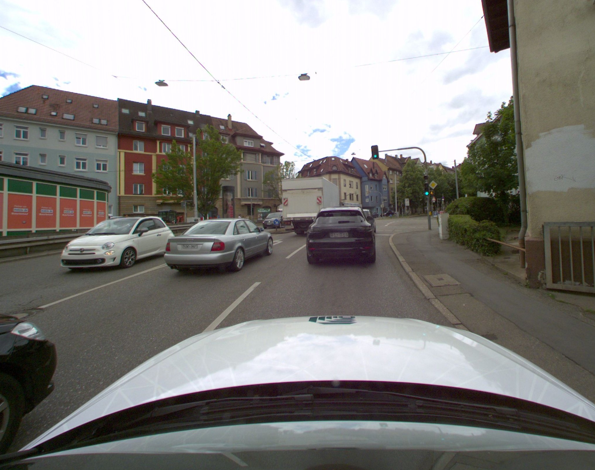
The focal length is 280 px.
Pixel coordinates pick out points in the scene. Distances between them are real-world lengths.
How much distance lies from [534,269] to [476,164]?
12.6m

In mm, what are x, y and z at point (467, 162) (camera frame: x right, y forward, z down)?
(9566, 14620, -4001)

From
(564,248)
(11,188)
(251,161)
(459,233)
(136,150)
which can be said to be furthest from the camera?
(251,161)

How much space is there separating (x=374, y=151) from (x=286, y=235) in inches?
361

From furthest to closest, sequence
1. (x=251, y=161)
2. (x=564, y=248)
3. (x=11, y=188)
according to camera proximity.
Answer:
(x=251, y=161), (x=11, y=188), (x=564, y=248)

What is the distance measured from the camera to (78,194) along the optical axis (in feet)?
55.2

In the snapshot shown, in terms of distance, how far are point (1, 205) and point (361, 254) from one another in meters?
15.1

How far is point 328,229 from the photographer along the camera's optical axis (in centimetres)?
758

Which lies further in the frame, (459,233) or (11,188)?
(11,188)

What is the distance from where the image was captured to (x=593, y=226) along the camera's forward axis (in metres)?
4.07

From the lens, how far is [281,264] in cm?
846

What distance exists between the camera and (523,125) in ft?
15.1

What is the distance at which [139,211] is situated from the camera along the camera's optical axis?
4617 centimetres

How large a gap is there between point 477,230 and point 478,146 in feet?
33.6

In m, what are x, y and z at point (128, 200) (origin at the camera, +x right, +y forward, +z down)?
(-24.66, 44.84, -5.27)

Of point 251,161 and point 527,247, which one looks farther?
point 251,161

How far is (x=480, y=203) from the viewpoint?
44.9 ft

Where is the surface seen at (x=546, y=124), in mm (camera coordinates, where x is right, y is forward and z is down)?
(4400, 4385, -1908)

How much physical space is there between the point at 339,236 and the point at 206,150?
23794mm

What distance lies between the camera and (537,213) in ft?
15.0

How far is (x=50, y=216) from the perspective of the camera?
15.3m

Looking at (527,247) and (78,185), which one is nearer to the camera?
(527,247)

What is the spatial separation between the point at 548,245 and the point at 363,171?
73.8m
